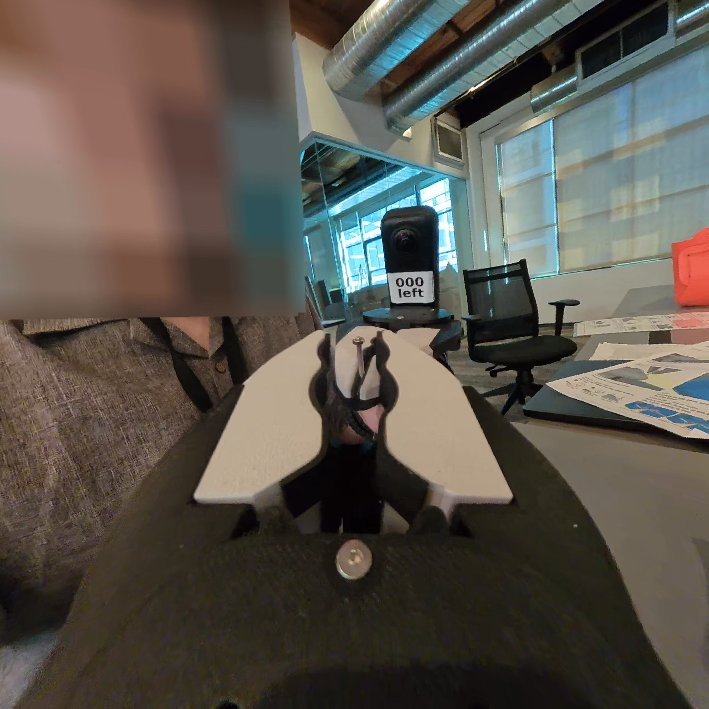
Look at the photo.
distance from camera to the surface at (423, 578) (inches) = 1.9
the surface at (591, 443)/the surface at (480, 116) closer to camera = surface at (591, 443)
the surface at (564, 492) distance from viewpoint (inches) = 2.6
